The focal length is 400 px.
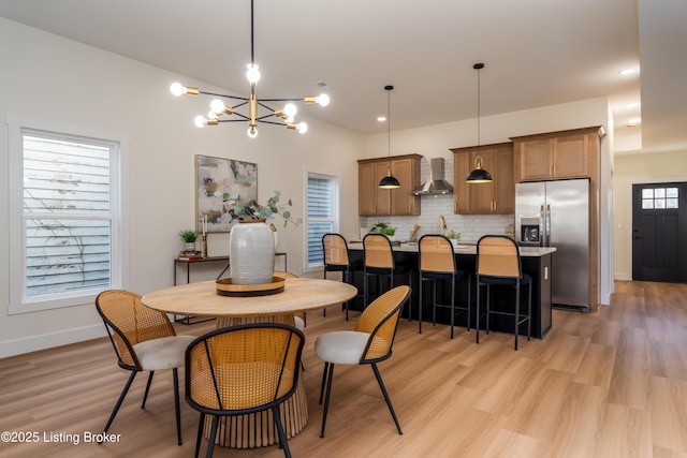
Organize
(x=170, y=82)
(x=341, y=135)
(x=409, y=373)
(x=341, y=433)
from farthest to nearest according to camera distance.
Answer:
(x=341, y=135)
(x=170, y=82)
(x=409, y=373)
(x=341, y=433)

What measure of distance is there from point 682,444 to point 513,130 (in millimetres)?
5126

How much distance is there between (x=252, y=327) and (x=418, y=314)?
3612 mm

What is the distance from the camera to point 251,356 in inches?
63.7

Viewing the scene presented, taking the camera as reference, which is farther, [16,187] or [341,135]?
[341,135]

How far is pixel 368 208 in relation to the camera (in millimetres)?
7703

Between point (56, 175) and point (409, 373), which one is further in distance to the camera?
point (56, 175)

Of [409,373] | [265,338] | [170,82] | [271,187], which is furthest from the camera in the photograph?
[271,187]

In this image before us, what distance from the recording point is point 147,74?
4500 mm

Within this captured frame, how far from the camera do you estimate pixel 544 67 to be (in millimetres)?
4547

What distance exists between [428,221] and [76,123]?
549 cm

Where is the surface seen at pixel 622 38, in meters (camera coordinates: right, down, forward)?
(2.66, -1.82, 3.81)

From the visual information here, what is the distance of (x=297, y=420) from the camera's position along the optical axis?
7.34 feet

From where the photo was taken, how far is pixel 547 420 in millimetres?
2367

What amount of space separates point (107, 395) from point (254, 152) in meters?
3.77

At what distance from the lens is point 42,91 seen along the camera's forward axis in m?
3.73

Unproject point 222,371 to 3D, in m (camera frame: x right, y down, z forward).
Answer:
(-0.48, 0.57, 1.59)

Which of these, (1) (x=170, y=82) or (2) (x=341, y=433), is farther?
(1) (x=170, y=82)

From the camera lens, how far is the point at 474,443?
83.8 inches

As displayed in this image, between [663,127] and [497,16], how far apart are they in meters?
4.46

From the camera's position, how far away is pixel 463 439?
7.13ft

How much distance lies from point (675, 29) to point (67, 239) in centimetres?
558

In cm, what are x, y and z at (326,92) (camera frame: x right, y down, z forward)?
(-23, -185, 542)
